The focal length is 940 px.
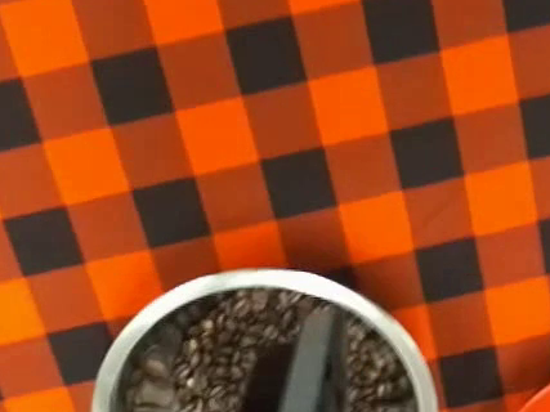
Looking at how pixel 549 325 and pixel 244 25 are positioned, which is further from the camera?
pixel 549 325

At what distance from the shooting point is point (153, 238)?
601 millimetres

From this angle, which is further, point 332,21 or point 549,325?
point 549,325

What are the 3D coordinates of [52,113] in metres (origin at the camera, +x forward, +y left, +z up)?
(0.582, 0.127, 0.053)

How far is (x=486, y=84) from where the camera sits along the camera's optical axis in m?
0.551

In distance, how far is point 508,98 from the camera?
0.553m

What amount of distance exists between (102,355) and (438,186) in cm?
24.3

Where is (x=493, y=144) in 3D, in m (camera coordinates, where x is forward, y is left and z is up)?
(0.563, -0.133, 0.038)

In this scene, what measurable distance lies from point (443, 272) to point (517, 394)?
10.4 cm

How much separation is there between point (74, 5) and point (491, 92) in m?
0.243

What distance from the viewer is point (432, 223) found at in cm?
58.2

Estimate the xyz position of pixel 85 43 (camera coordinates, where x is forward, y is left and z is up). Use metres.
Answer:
(0.567, 0.105, 0.093)

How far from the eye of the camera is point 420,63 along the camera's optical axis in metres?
0.551

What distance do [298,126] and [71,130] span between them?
0.133m

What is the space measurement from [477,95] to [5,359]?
0.344m

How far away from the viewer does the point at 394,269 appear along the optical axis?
0.594 metres

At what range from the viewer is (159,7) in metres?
0.557

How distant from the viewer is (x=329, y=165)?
57.6 cm

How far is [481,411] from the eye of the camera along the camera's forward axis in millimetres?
621

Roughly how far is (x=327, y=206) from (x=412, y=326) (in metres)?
0.098
